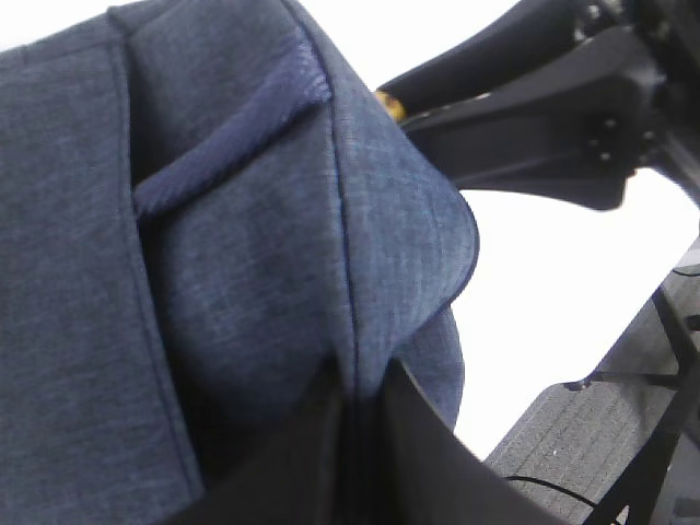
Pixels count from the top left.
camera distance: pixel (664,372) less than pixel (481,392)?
no
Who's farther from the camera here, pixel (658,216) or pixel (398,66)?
pixel (658,216)
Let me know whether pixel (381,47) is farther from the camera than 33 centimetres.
yes
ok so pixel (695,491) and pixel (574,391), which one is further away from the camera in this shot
pixel (574,391)
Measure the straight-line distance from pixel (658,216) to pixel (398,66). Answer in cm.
32.6 centimetres
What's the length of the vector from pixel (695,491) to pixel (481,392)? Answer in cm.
24.6 centimetres
